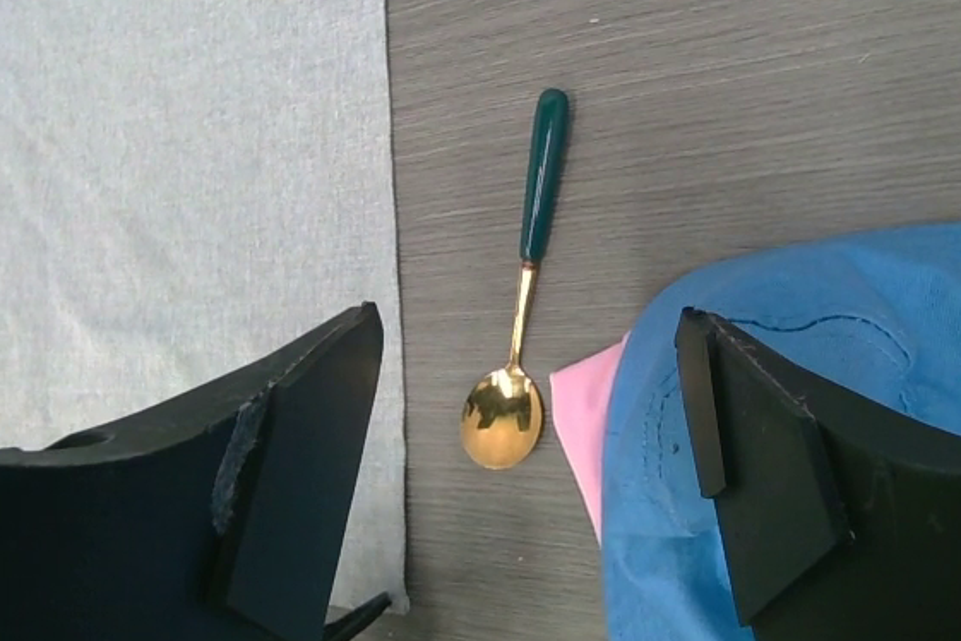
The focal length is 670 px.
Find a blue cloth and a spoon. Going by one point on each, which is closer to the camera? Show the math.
Blue cloth: at (956, 324), depth ≈ 18.2 cm
Spoon: at (502, 410), depth ≈ 31.2 cm
Compare the depths: 18.2 < 31.2
Closer to the camera: blue cloth
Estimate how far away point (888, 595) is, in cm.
6.6
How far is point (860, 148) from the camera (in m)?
0.278
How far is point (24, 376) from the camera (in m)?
0.499
